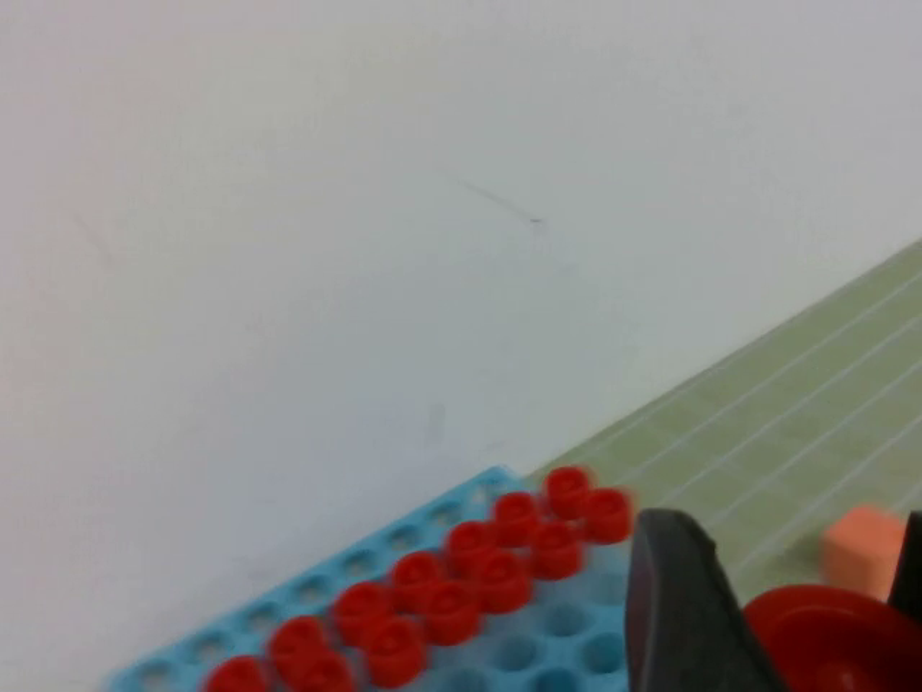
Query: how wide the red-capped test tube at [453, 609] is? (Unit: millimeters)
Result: The red-capped test tube at [453, 609]: about 26 mm.
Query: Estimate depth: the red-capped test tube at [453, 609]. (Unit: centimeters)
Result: I'd say 43.0 cm.
